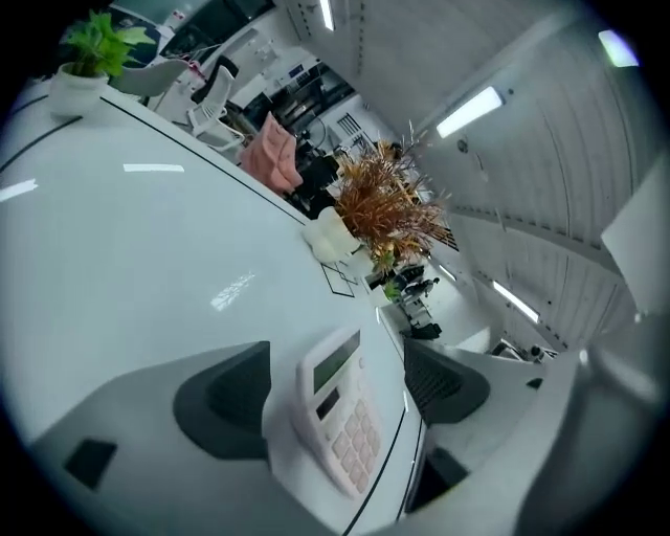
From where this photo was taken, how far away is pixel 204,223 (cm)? 12.2 centimeters
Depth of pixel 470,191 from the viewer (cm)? 225.7 centimeters
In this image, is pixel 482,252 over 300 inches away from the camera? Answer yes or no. no
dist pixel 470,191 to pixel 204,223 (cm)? 358.7 centimeters
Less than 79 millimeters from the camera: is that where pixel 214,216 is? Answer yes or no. no
